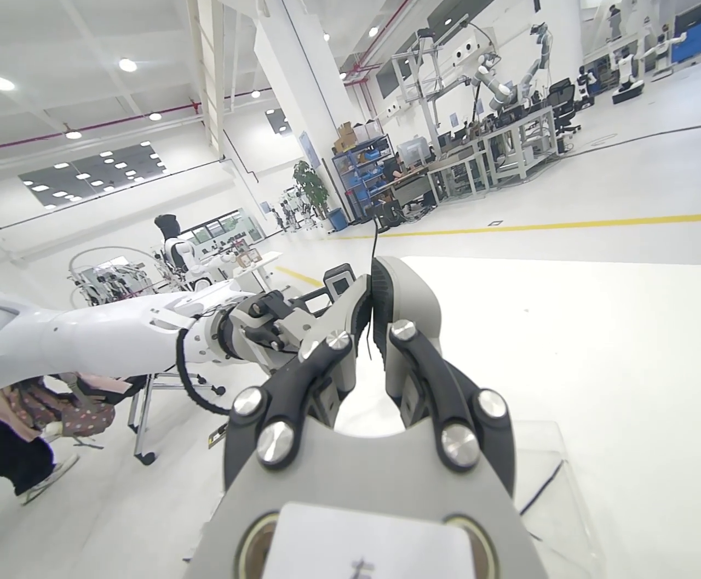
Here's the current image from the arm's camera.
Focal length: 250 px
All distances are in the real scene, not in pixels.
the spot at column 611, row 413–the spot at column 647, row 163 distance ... 3.4 m
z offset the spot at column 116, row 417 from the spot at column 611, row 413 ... 1.8 m
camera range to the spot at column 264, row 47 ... 4.0 m
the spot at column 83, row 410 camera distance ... 1.3 m
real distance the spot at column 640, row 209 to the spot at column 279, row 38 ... 5.1 m
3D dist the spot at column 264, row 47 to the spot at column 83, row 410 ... 5.1 m
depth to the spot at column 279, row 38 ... 3.9 m
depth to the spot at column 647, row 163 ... 2.3 m
